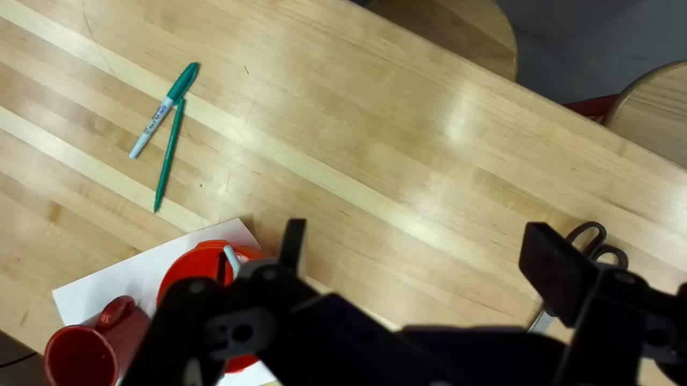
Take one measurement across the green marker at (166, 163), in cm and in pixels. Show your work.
True span ≈ 14.4 cm
Opposite edges: (155, 211), (182, 98)
Span in the image = √((182 - 155)² + (211 - 98)²) = 116 px
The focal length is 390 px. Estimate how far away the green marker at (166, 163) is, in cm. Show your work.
Distance = focal length · true span / span in the image = 390 · 14.4 / 116 = 48.4 cm
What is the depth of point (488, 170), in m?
0.444
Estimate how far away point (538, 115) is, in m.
0.432
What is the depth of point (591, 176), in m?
0.431
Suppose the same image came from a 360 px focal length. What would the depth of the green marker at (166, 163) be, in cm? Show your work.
Distance = focal length · true span / span in the image = 360 · 14.4 / 116 = 44.7 cm
